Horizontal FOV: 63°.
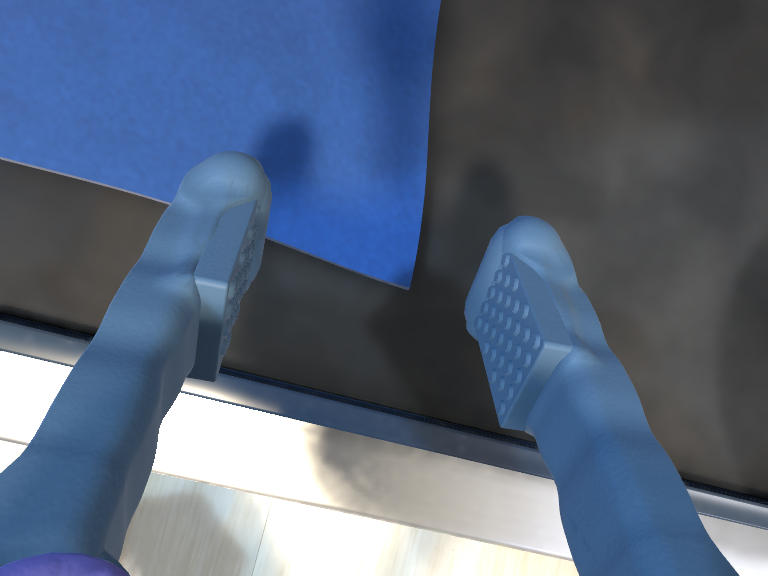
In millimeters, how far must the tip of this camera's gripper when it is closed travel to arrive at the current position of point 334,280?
63

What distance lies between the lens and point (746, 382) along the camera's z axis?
0.22m

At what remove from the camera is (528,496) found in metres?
0.24

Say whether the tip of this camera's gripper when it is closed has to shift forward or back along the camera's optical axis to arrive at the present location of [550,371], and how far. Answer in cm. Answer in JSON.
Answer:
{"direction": "back", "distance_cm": 2.8}

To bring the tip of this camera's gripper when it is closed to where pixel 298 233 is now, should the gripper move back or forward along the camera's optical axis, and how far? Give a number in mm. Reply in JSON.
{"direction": "forward", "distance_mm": 55}

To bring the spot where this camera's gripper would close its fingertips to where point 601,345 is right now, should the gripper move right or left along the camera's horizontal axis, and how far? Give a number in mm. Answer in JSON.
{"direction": "right", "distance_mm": 41}

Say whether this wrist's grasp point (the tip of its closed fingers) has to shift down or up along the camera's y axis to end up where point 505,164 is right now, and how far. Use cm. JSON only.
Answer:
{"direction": "up", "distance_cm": 3.3}

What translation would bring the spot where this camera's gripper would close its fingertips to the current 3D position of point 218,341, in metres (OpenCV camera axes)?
(-0.025, 0.017, -0.034)

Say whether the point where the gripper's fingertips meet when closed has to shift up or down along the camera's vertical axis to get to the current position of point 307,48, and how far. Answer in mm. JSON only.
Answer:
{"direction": "up", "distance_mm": 67}

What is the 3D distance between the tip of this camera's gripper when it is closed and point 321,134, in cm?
7.4

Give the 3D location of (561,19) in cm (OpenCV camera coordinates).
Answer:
(6.2, -9.4, 21.7)

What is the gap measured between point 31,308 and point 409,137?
124mm

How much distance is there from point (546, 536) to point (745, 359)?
0.10 m

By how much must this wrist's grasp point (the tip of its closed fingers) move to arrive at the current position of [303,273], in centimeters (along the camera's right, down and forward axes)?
(-2.3, 0.4, 6.0)

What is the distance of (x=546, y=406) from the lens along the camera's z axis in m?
0.11

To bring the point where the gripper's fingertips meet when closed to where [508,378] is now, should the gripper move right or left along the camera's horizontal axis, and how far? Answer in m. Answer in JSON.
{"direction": "right", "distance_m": 0.025}

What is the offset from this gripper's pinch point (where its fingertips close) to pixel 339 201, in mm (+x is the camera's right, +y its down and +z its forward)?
(-12, -18, 59)

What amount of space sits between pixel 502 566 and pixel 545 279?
1.21 metres

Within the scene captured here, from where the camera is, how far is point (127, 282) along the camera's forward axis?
9.2 cm

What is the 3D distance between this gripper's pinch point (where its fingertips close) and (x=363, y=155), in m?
0.07
